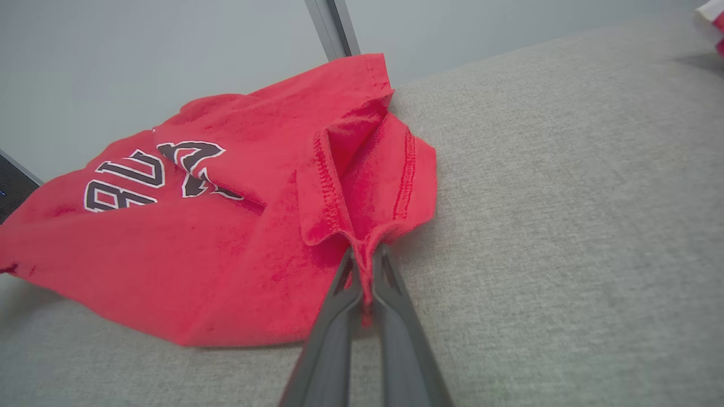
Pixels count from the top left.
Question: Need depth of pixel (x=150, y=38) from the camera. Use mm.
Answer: about 543 millimetres

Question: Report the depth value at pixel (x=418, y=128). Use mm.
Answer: about 198 millimetres

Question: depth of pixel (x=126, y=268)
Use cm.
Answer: about 15.6 centimetres

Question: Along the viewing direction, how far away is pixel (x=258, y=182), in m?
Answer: about 0.163 metres

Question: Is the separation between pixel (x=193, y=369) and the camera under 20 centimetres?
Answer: yes

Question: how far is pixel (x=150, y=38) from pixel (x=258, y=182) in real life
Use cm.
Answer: about 63.2 centimetres

